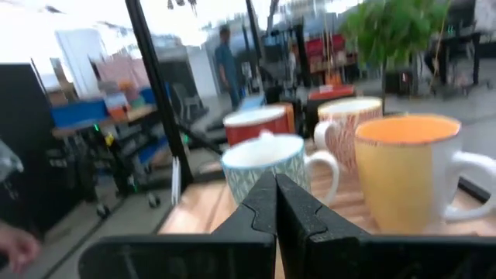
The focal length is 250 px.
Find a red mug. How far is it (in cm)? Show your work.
Location: (245, 123)
Edge pixels: (225, 130), (286, 117)
Size in the image = √((286 - 225)² + (130 - 117)²) = 62 px
Actual size ≈ 8.6 cm
Distance = focal length · actual size / size in the image = 250 · 8.6 / 62 = 34.7 cm
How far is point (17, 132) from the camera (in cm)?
270.6
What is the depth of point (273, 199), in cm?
7.9
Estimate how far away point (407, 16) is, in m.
0.595
